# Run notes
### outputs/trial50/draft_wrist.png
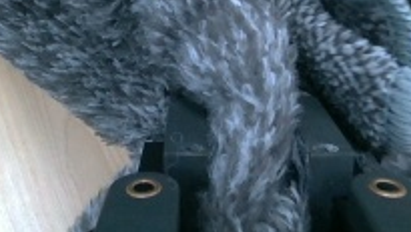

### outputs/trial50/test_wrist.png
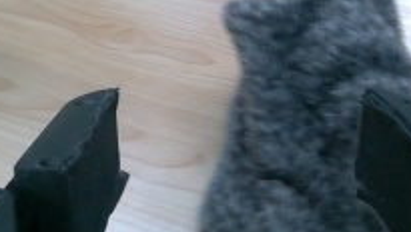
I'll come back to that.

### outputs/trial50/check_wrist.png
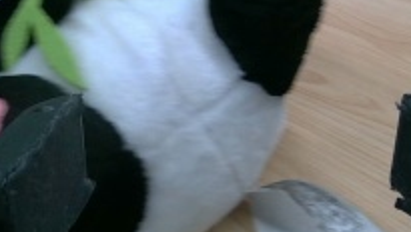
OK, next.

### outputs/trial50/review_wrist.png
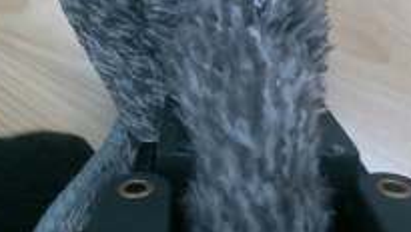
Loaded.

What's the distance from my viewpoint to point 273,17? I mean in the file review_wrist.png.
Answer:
Close to 0.085 metres.
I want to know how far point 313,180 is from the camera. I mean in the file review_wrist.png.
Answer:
Estimated at 0.074 metres.
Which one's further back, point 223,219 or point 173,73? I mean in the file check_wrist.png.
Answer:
Point 223,219 is further.
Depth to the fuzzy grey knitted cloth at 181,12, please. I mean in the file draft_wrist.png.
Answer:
The depth is 0.086 metres.
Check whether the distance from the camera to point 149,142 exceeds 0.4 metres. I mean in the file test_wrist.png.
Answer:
nope
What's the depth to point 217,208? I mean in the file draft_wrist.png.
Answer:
Maybe 0.075 metres.
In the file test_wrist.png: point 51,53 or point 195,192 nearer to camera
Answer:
Going with point 195,192.
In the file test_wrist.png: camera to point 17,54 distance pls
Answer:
Approximately 0.256 metres.
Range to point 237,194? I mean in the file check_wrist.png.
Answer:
Looks like 0.192 metres.
